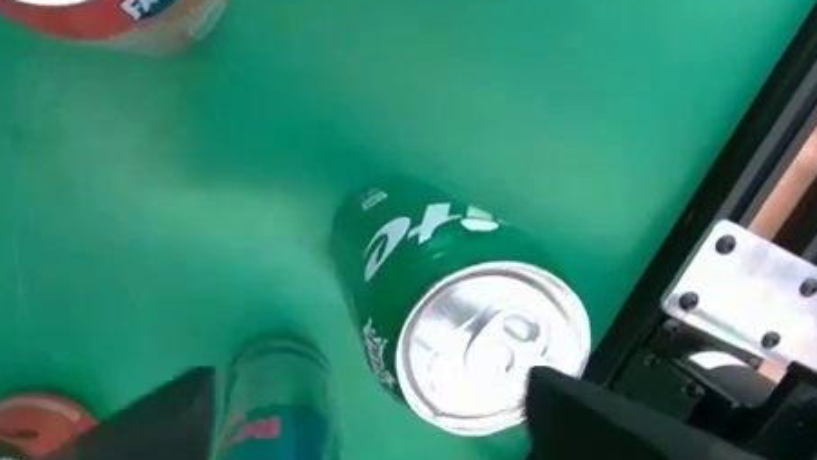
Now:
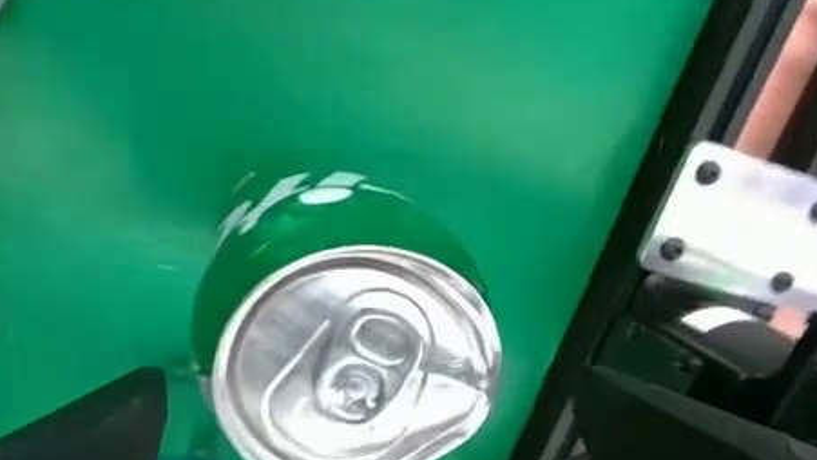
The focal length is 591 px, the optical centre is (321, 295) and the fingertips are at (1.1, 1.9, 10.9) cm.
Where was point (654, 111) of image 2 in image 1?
[688, 190]
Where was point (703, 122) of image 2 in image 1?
[727, 205]
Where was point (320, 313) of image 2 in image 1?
[478, 305]
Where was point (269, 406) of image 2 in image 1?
[427, 363]
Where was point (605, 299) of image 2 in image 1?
[629, 332]
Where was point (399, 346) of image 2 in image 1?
[528, 334]
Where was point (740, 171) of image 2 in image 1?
[750, 246]
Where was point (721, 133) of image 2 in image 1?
[740, 215]
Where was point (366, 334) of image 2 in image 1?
[507, 323]
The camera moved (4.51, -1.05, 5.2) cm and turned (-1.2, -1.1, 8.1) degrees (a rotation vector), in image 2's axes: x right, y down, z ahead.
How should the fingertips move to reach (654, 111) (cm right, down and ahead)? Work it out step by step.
Same point in image 1: (688, 190)
Lens distortion: small
Corrected for the turn = (688, 190) rotated by (1.2, 1.1, -8.1) degrees = (686, 123)
Shift in x = 686 - 654 = 32 px
Pixels from centre = 686 - 321 = 365 px
Depth = (focal length * move right - pixels from centre * move ahead) / shift = (591 * 4.51 - 365 * 5.2) / 32 = (2665.41 - 1898) / 32 = 767.41 / 32 = 24.0 cm
Right of the camera ~ 13.7 cm
Down from the camera ~ -7.6 cm
From the fingertips = (right, down, depth) - fingertips = (13.7, -7.6, 24.0) - (1.1, 1.9, 10.9) = (12.6, -9.5, 13.1) cm
Between the fingers? no
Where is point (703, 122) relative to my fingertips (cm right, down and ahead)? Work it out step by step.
Same point in image 1: (727, 205)
Lens distortion: small
Corrected for the turn = (727, 205) rotated by (1.2, 1.1, -8.1) degrees = (728, 133)
Shift in x = 728 - 703 = 25 px
Pixels from centre = 728 - 321 = 407 px
Depth = (focal length * move right - pixels from centre * move ahead) / shift = (591 * 4.51 - 407 * 5.2) / 25 = (2665.41 - 2116.4) / 25 = 549.01 / 25 = 22.0 cm
Right of the camera ~ 14.4 cm
Down from the camera ~ -6.5 cm
From the fingertips = (right, down, depth) - fingertips = (14.4, -6.5, 22.0) - (1.1, 1.9, 10.9) = (13.3, -8.4, 11.1) cm
Between the fingers? no
